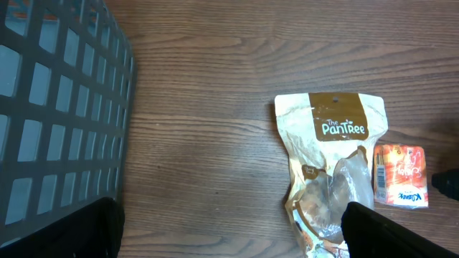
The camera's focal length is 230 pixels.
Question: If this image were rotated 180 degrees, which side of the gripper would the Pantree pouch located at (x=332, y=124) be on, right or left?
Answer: Left

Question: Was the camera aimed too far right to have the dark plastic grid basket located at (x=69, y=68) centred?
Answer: Yes

